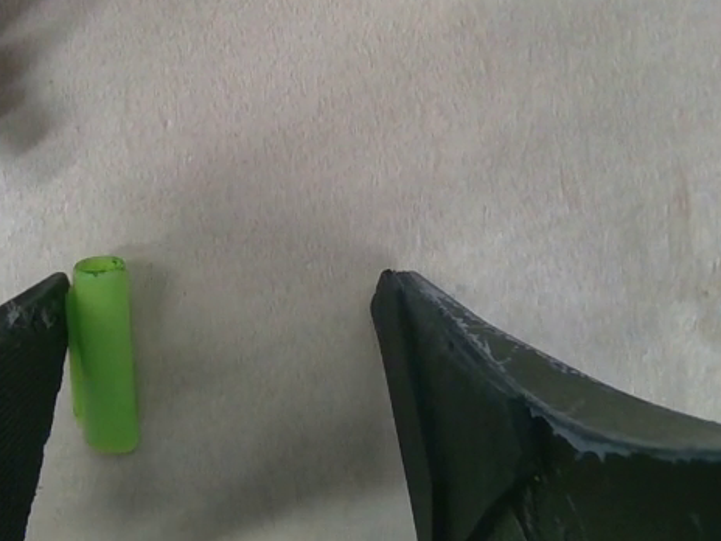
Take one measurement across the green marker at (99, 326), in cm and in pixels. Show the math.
Actual size: about 4.3 cm
Edges: (95, 257), (108, 452)
Size in pixels = sqrt((108 - 95)^2 + (452 - 257)^2) = 195 px
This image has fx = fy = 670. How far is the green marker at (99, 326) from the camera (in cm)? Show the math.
Distance from the camera = focal length * actual size / size in pixels = 670 * 4.3 / 195 = 14.8 cm
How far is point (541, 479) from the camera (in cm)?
7.1
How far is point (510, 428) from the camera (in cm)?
7.9
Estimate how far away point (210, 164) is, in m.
0.15
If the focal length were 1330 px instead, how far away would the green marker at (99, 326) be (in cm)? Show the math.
Distance from the camera = focal length * actual size / size in pixels = 1330 * 4.3 / 195 = 29.3 cm
